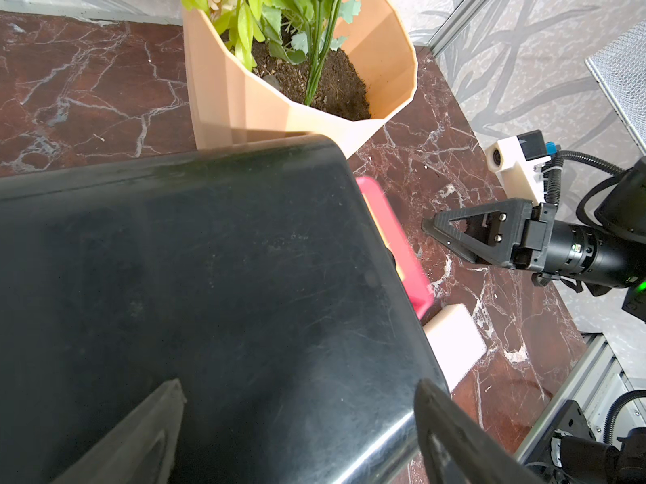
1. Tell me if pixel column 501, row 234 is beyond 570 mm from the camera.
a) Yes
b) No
b
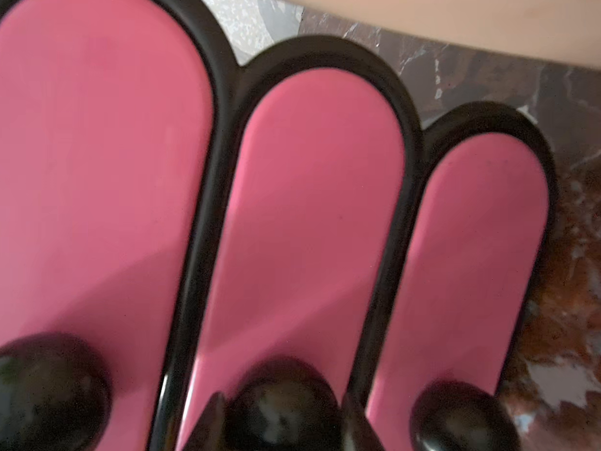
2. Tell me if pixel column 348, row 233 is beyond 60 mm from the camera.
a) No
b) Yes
b
